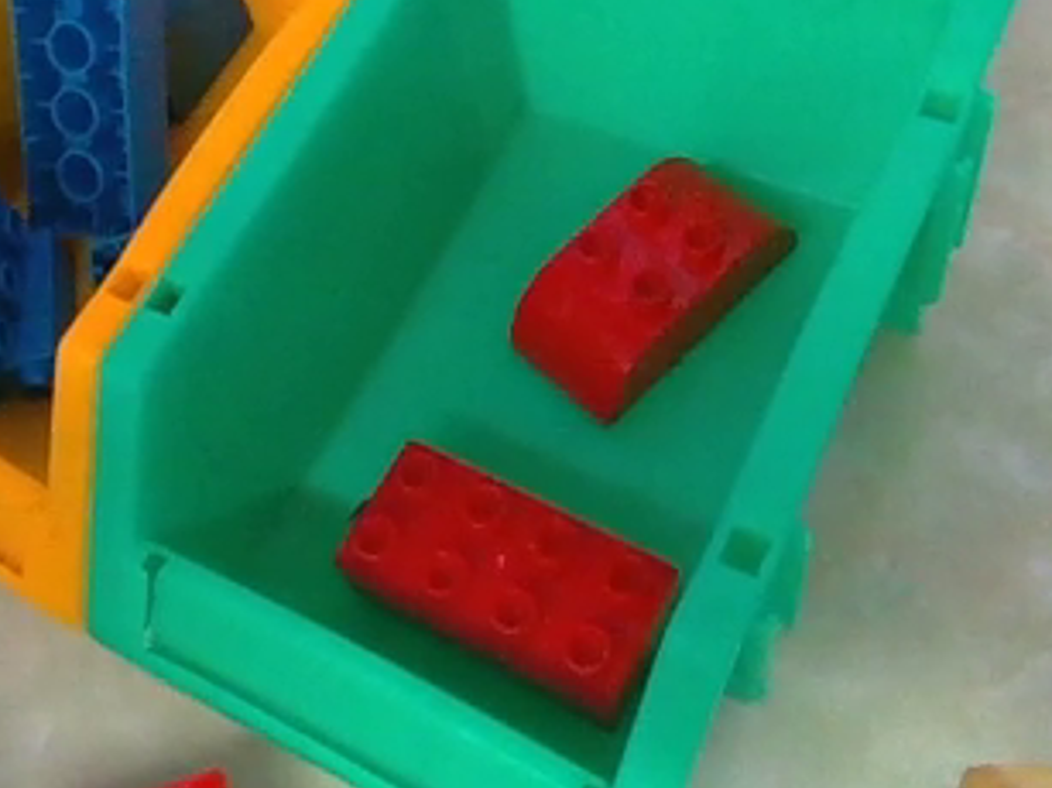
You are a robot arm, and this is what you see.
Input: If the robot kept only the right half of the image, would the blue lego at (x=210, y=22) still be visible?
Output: no
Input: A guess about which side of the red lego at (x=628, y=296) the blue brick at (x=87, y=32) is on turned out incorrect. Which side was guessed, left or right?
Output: right
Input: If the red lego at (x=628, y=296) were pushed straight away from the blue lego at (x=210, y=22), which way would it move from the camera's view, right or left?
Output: right
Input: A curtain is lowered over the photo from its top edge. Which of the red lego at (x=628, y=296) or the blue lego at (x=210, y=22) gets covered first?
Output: the blue lego
